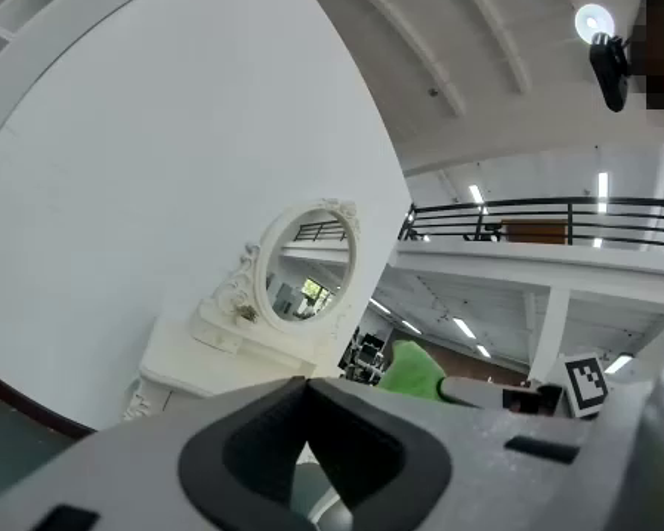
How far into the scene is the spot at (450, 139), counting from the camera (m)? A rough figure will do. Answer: approximately 4.27 meters
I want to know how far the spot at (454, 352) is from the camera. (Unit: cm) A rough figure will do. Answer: approximately 709 centimeters
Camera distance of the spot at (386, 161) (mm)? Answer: approximately 1380 millimeters
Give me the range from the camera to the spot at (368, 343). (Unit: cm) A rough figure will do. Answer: approximately 654 centimeters
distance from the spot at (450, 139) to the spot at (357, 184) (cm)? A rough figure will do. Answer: approximately 452 centimeters
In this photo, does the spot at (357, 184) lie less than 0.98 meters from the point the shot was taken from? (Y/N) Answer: N
